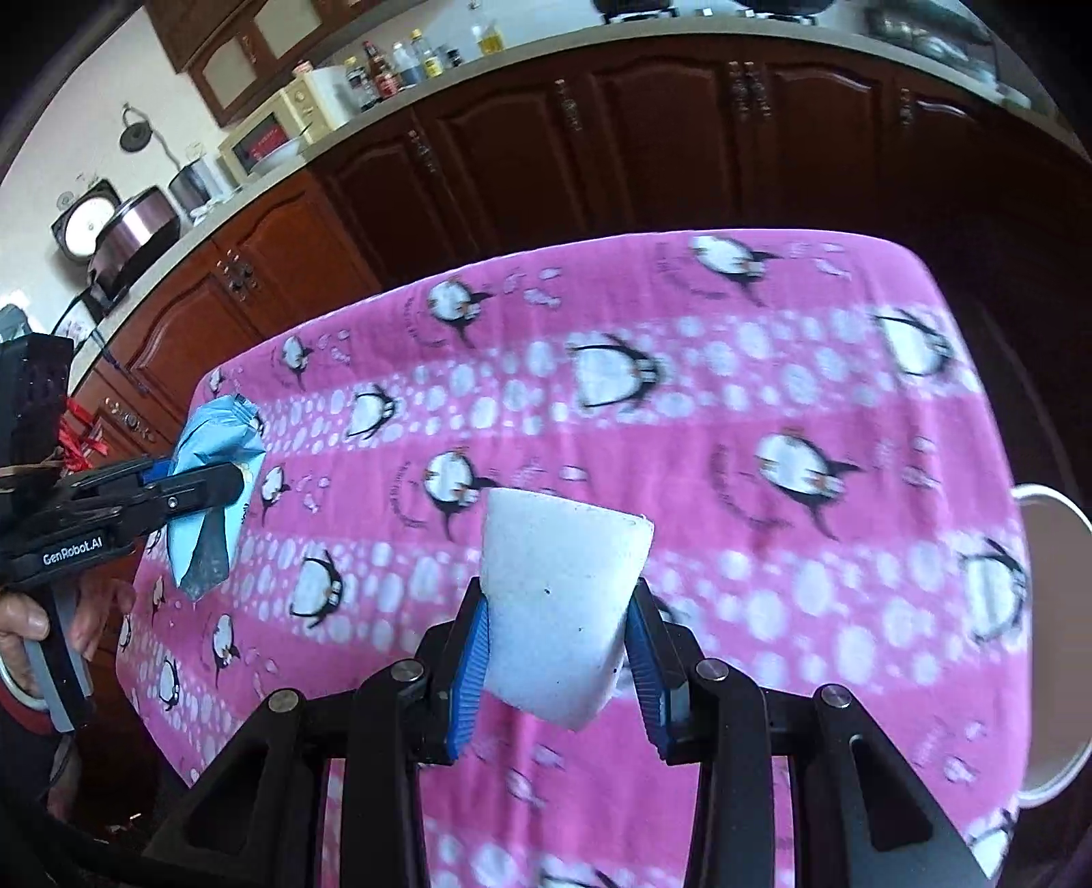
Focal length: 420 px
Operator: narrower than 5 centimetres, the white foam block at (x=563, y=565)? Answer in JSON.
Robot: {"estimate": true}
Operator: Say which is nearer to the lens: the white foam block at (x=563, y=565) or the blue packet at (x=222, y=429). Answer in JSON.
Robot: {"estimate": "white foam block"}
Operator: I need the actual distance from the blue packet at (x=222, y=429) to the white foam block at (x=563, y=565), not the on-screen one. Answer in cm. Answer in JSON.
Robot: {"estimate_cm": 15.3}
